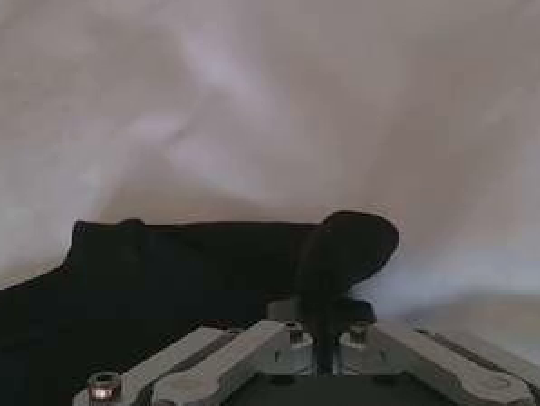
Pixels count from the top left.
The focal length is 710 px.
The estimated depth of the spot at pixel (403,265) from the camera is 217 mm.
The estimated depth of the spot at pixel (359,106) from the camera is 263 mm.
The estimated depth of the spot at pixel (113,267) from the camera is 276 mm.
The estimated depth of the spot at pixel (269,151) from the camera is 278 mm.
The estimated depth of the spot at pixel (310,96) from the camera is 280 mm.
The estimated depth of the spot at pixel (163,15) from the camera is 385 mm.
